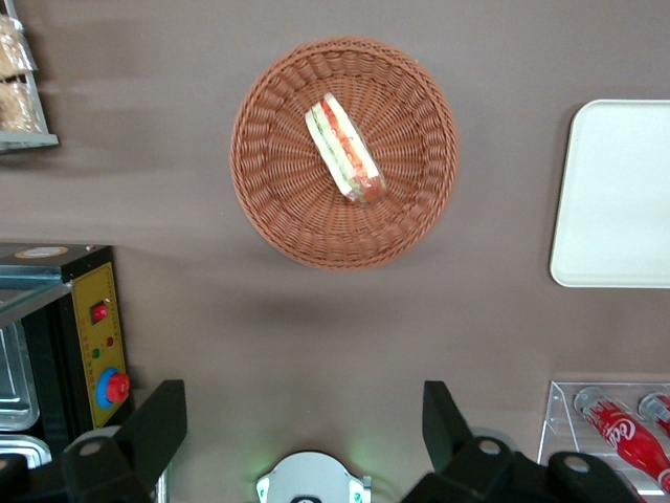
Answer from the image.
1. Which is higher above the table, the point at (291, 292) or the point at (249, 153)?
The point at (249, 153)
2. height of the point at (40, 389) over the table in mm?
134 mm
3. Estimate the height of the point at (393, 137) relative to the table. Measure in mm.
17 mm
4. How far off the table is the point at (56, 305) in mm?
133 mm
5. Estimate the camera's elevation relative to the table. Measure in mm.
592 mm
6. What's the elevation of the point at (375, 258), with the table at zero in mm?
55 mm
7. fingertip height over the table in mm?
448 mm
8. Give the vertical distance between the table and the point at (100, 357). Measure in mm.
77 mm
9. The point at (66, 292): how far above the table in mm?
123 mm
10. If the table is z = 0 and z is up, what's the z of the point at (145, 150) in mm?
0 mm
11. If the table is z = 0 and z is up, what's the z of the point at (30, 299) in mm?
172 mm
